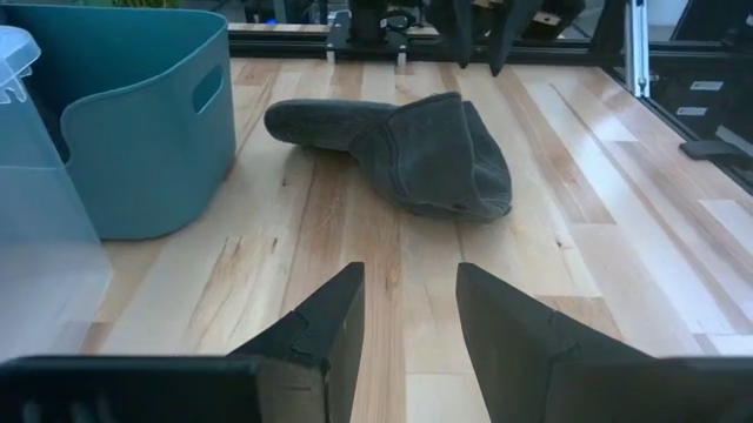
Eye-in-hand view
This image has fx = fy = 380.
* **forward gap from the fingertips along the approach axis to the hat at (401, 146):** 167 millimeters
